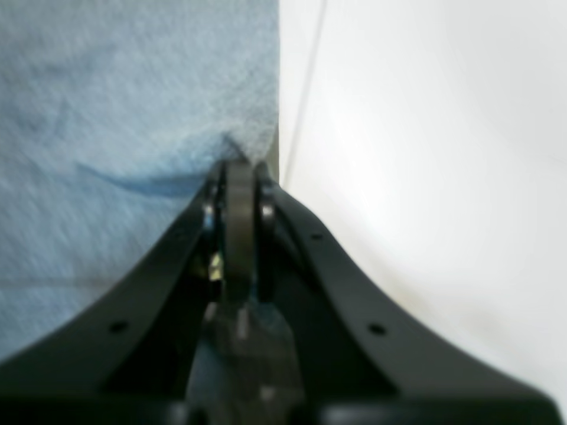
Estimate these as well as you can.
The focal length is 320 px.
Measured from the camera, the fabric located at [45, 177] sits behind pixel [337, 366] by 8.2 cm.
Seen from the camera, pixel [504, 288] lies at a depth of 15.8 cm.
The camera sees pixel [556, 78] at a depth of 17.3 cm.
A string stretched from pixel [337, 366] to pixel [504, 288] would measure 12.9 cm.
